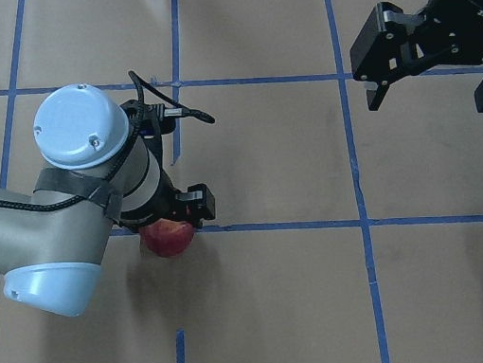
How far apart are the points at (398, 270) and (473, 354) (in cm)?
13.2
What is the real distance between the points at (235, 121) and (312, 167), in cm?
12.9
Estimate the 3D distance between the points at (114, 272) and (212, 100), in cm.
29.7
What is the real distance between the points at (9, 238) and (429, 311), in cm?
53.7
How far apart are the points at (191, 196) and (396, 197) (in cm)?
31.1
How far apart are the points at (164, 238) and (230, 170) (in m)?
0.16
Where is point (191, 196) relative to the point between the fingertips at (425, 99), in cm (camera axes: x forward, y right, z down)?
18.5, -19.1, 7.0
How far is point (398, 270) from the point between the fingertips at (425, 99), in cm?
33.1
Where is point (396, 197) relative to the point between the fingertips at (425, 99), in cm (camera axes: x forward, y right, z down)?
32.2, 8.8, 6.2
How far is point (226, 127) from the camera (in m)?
0.95
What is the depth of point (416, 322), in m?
0.82
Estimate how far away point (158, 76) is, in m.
0.99
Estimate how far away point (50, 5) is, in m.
1.06
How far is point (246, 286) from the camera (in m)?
0.84
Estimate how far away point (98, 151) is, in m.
0.55
